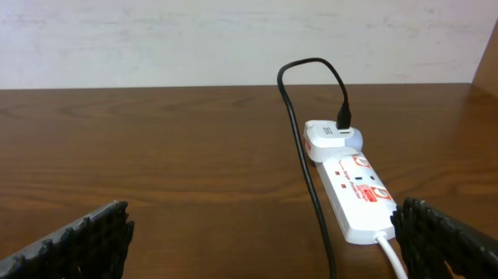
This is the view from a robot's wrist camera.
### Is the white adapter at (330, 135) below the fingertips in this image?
No.

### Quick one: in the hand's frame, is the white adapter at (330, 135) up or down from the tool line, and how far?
Down 0.090 m.

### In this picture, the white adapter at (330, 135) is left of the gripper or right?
Right.

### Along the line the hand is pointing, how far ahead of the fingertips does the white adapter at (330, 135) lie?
~0.256 m.

